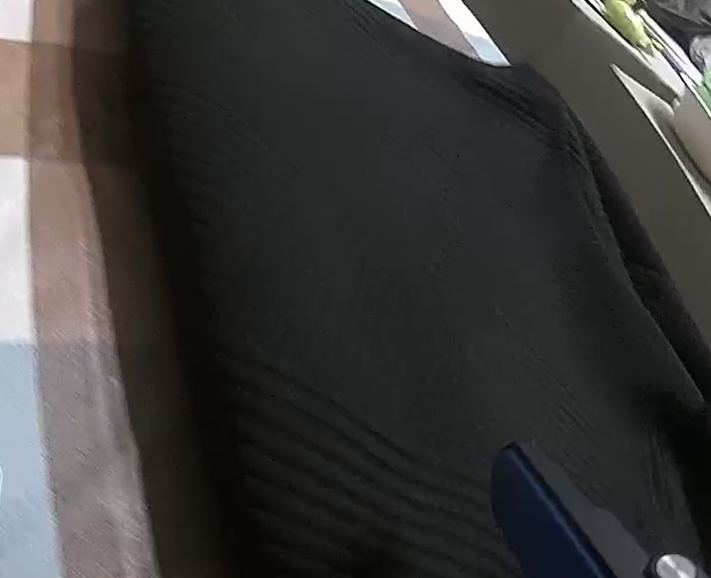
### For the point at (7, 325) and the point at (160, 46), which is farther from the camera? Tell me briefly.
Probably the point at (160, 46).

### Which object has the greater depth, the point at (253, 557) or the point at (592, 530)? Tell me briefly.
The point at (253, 557).

### What's the 3D distance the point at (253, 557) to the point at (160, 46)? Tell me briefly.
The distance is about 6.9 in.

### Find the distance between the point at (49, 470) and the camera. Tell me briefly.
The camera is 5.3 in from the point at (49, 470).

### Is the point at (373, 189) nearer to the camera than the point at (55, 150), or the other way round? Tell me briefly.
The point at (55, 150).

### What's the distance between the point at (592, 530) and the point at (49, 470)? Tell me briefly.
Straight line: 5.1 in.

